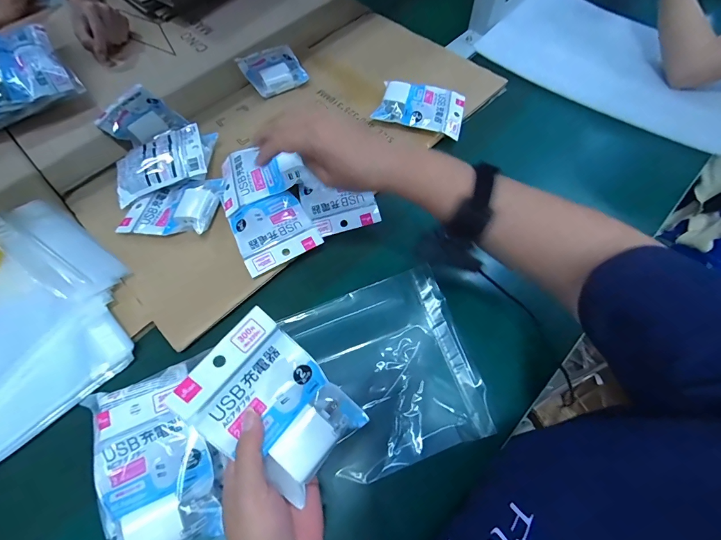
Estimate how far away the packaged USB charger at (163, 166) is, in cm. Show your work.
Opposite edges: (116, 181), (203, 147)
Real size ≈ 13.2 cm
Size in pixels = √((203 - 116)² + (181 - 147)²) = 93 px
Focal length ≈ 360 px
Depth = focal length × real size / size in pixels = 360 × 13.2 / 93 = 51.1 cm
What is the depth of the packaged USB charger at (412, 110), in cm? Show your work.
Opposite edges: (382, 99), (463, 119)
Real size ≈ 13.0 cm
Size in pixels = √((463 - 382)² + (119 - 99)²) = 83 px
Depth = focal length × real size / size in pixels = 360 × 13.0 / 83 = 56.4 cm
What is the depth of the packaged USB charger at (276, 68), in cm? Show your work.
Opposite edges: (246, 78), (298, 60)
Real size ≈ 9.4 cm
Size in pixels = √((298 - 246)² + (78 - 60)²) = 55 px
Depth = focal length × real size / size in pixels = 360 × 9.4 / 55 = 61.5 cm
